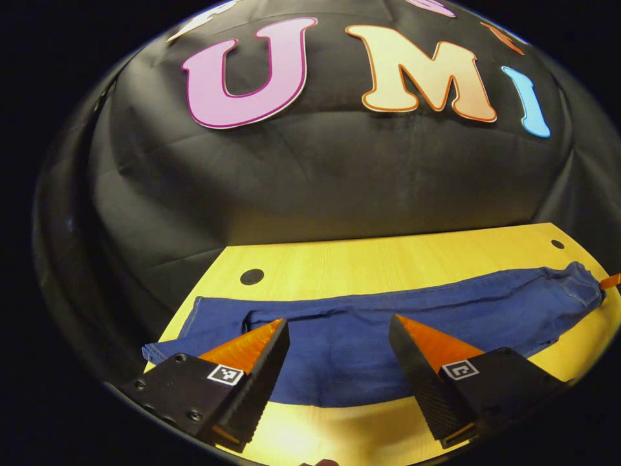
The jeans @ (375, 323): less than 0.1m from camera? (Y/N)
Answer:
N.
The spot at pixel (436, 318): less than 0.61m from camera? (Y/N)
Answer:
Y.
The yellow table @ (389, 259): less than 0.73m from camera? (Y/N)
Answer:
Y.
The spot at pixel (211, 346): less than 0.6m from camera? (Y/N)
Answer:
Y.
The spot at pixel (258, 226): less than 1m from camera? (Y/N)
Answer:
Y.
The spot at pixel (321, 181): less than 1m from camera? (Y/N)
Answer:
Y.
